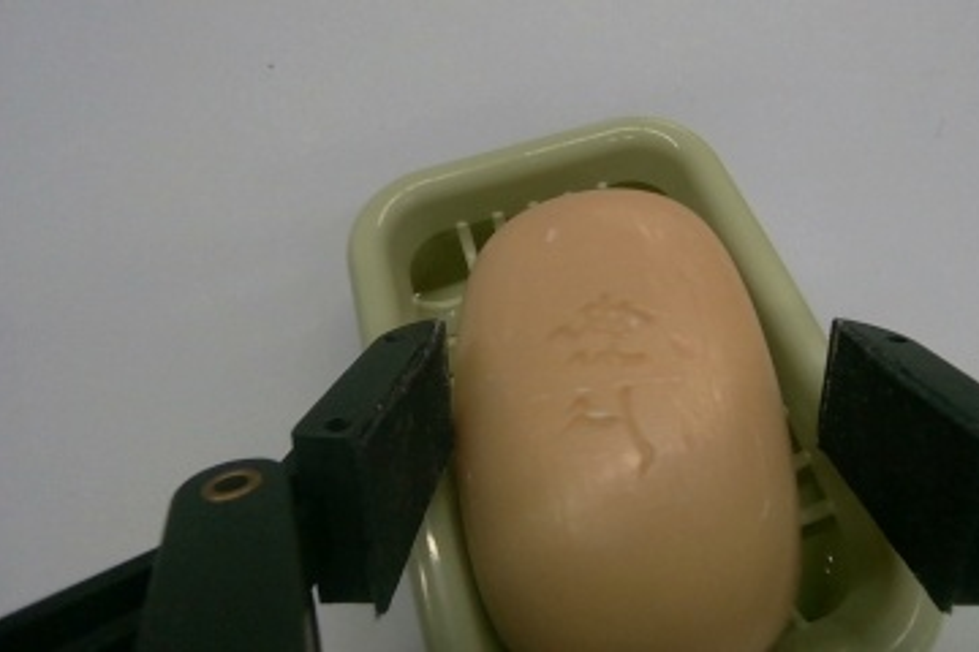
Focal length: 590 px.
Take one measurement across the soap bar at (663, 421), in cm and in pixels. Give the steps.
Physical size ≈ 4.7 cm
Opposite edges: (455, 421), (784, 421)
Apparent size = 784 - 455 = 329 px
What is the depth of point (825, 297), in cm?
15.4
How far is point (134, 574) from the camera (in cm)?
6.0
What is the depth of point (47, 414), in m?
0.144
